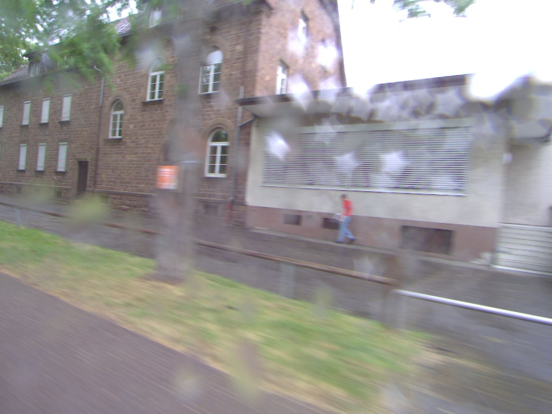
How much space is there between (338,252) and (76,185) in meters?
18.5

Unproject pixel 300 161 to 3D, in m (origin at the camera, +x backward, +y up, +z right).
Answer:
(-13.77, 1.73, 0.96)

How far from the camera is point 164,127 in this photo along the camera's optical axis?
17.5 meters

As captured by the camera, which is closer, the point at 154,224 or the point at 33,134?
the point at 154,224

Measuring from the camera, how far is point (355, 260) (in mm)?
9172

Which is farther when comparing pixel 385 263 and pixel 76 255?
pixel 385 263

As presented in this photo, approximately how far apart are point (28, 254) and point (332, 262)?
653 centimetres

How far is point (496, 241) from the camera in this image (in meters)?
10.6

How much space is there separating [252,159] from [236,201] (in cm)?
189

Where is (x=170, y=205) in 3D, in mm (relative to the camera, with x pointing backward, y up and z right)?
(-4551, 22, -1433)

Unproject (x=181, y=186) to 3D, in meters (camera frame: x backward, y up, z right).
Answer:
(-4.52, 0.26, -1.27)

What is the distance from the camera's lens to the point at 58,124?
22.5 meters

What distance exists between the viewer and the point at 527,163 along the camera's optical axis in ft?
47.5

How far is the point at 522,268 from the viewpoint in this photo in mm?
9635

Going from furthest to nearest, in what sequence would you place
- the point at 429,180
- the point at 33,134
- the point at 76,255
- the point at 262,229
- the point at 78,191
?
the point at 33,134
the point at 78,191
the point at 262,229
the point at 429,180
the point at 76,255

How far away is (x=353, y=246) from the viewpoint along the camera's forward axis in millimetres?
12066

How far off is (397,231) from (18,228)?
441 inches

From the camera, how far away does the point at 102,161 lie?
1993 cm

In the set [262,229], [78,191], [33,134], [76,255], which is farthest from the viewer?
[33,134]

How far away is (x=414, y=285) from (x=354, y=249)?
395 centimetres

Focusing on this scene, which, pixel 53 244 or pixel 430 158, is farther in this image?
pixel 430 158

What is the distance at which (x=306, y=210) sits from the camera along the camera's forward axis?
1351 centimetres

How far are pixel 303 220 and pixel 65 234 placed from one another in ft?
27.1
